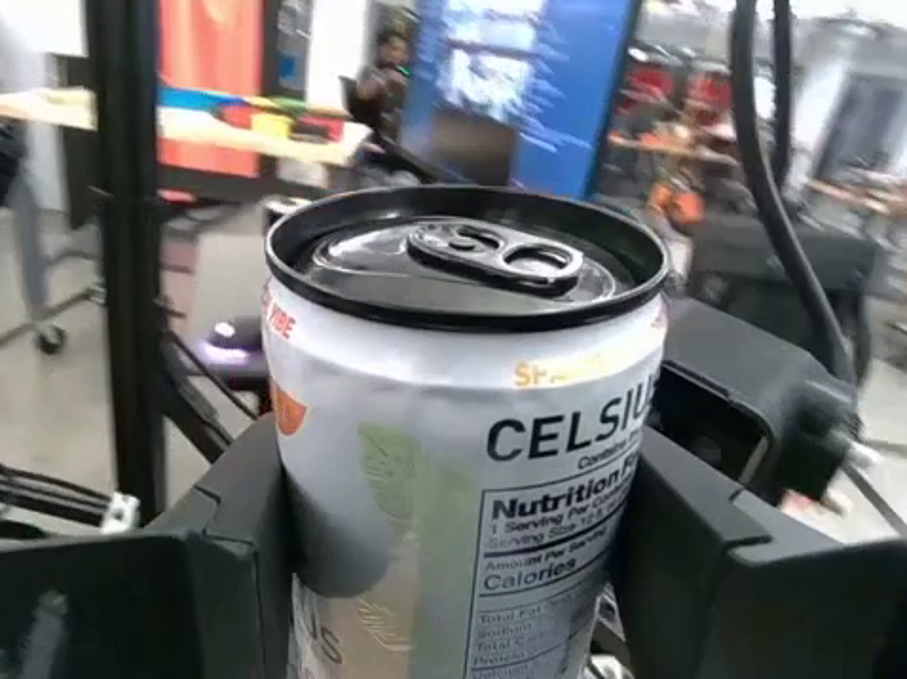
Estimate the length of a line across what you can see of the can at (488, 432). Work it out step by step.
Actual size ≈ 4.9 cm
Edge pixels: (277, 432), (640, 432)
Size in pixels = 640 − 277 = 363 px
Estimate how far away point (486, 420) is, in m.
0.07
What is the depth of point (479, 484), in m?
0.07
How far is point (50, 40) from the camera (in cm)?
230.1
